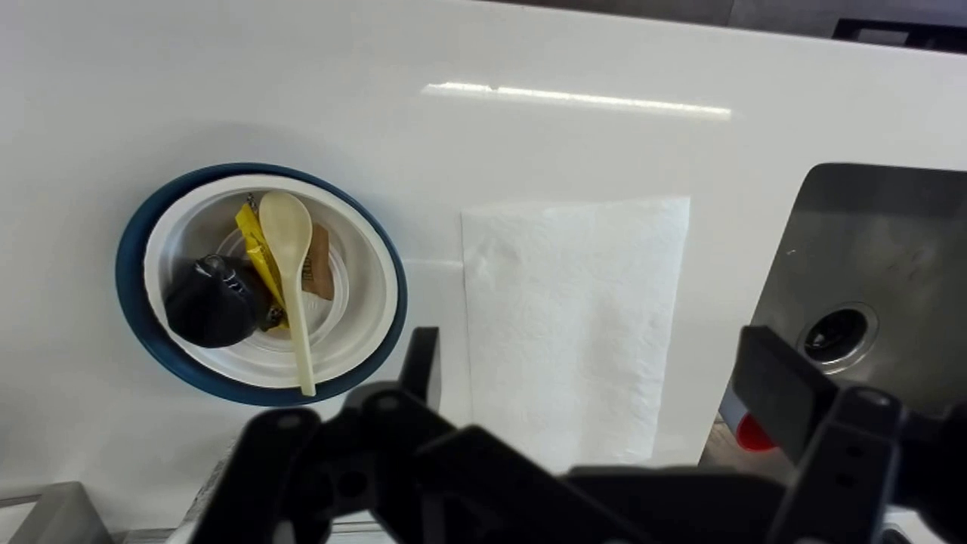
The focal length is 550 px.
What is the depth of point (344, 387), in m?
0.395
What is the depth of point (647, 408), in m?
0.531
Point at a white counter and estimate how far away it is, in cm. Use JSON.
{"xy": [341, 91], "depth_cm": 36.7}
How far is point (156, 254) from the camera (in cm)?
33.8
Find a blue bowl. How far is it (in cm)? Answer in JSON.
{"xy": [133, 279], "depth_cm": 34.4}
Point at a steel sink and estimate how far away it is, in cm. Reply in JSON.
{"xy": [898, 233], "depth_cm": 73.7}
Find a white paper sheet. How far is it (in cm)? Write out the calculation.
Position in the image: (573, 301)
Edge pixels: (469, 340), (671, 332)
Span in the image = sqrt((671 - 469)**2 + (340 - 332)**2) = 202 px
True span ~ 18.1 cm
Distance from the camera = focal length * true span / span in the image = 550 * 18.1 / 202 = 49.3 cm
